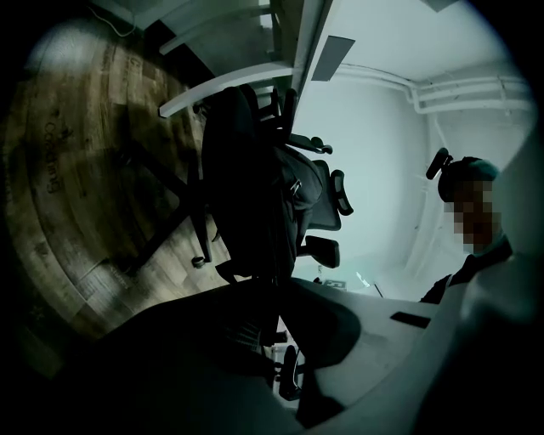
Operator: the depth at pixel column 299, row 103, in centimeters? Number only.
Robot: 133.3
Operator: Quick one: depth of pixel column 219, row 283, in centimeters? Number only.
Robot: 84.8
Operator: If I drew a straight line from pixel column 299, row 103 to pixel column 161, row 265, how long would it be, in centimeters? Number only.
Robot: 209.0
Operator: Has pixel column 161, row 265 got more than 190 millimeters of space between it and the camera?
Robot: Yes.
